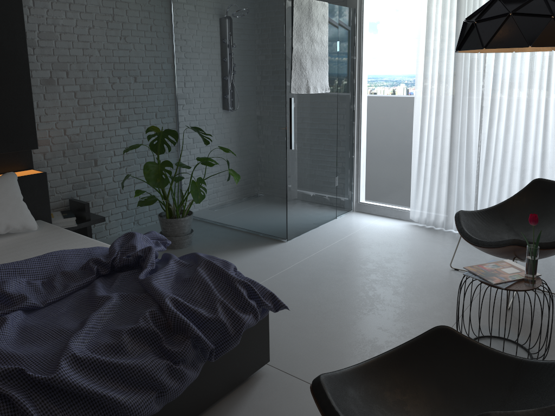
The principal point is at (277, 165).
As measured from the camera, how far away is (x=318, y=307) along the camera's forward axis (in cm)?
307

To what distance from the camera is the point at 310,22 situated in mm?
4168

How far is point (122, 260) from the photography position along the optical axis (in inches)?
91.1

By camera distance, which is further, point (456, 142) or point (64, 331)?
point (456, 142)

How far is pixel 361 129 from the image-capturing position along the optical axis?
4.99 m

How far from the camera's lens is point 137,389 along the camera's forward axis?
64.5 inches

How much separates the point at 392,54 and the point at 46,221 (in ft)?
11.2

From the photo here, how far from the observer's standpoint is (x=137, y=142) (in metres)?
4.57

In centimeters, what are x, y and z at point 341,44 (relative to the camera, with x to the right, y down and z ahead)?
(62, -117, 464)

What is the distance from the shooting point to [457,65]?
4.19 meters

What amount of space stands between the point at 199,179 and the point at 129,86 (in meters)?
1.23

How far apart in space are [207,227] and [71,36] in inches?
82.5

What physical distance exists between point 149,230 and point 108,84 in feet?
4.69

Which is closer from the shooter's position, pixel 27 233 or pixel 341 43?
pixel 27 233

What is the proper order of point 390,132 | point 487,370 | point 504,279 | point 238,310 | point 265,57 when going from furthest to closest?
point 390,132 → point 265,57 → point 504,279 → point 238,310 → point 487,370

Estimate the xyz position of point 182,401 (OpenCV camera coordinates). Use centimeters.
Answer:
(-39, 98, 198)

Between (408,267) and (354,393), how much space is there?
2.10m

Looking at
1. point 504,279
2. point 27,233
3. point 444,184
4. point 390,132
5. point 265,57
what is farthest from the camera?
point 390,132

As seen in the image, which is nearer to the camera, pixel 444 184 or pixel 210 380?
pixel 210 380

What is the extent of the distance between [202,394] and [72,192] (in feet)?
8.53

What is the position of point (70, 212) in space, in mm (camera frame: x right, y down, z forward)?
(-1711, 386, 3952)

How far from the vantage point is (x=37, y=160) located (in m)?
3.83

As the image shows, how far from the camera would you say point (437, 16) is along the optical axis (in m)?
4.26
